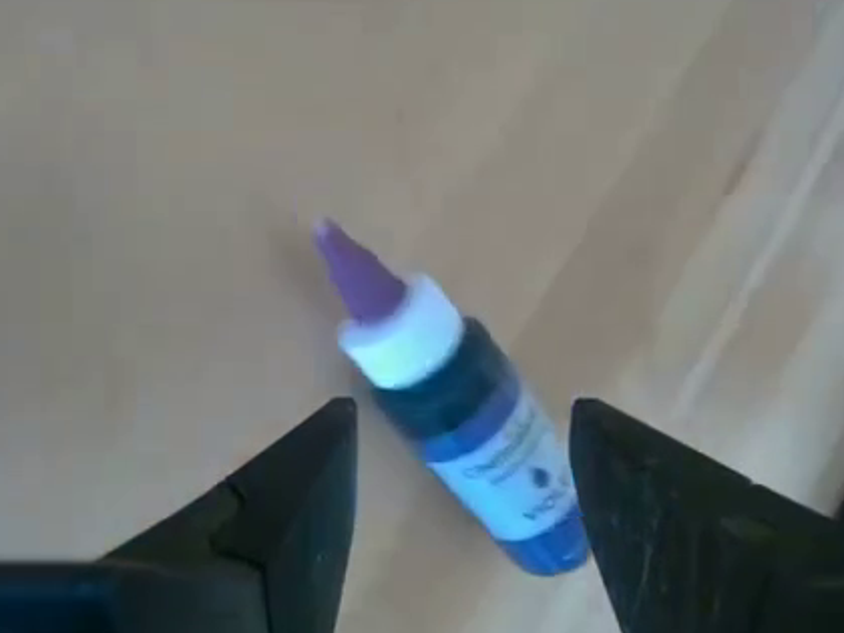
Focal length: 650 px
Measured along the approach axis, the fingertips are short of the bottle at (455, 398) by 44 mm.
